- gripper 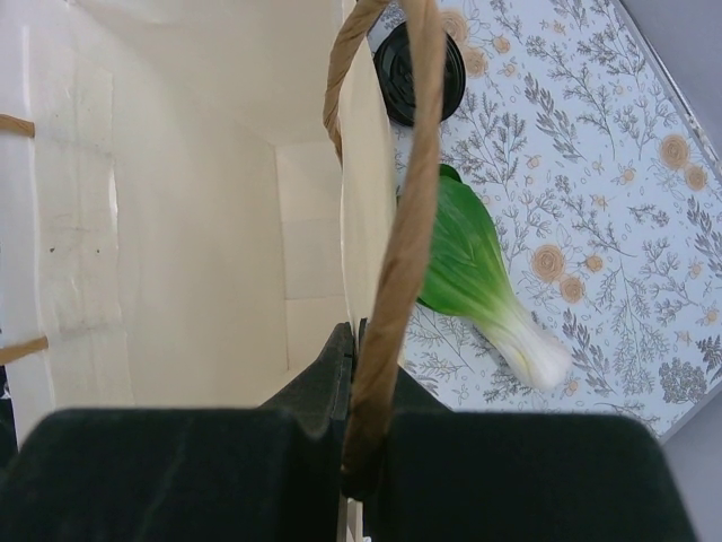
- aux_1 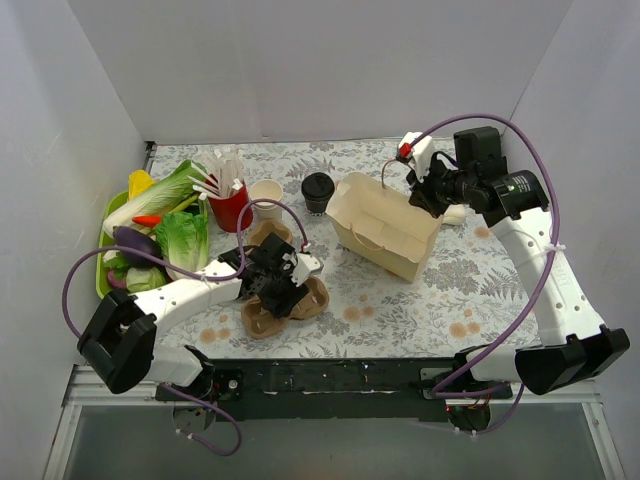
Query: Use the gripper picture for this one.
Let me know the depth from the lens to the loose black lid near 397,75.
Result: About 408mm.
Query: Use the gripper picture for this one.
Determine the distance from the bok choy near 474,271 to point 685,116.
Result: About 345mm.
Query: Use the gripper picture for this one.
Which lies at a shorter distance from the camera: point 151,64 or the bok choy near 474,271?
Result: Point 151,64.
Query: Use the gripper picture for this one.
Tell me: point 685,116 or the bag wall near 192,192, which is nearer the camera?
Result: The bag wall near 192,192.
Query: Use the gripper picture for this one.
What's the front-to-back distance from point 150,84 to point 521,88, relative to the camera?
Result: About 226mm.
